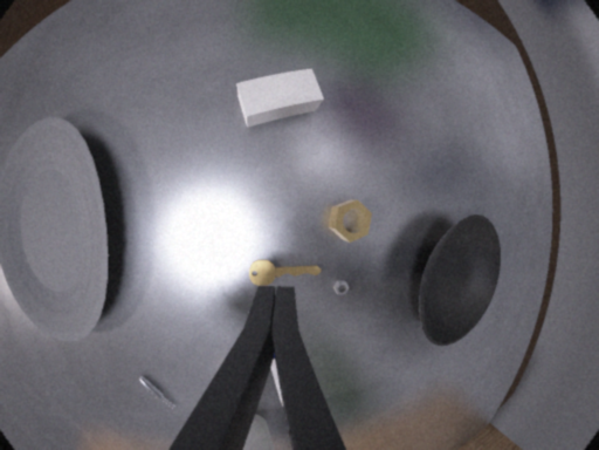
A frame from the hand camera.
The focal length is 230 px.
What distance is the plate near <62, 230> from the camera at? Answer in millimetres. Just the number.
112
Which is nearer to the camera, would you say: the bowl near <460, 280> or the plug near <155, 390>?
plug
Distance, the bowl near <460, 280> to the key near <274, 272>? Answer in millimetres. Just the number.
195
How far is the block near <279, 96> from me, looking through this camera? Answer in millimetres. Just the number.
126
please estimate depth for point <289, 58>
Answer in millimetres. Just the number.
144
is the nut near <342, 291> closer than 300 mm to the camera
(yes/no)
yes
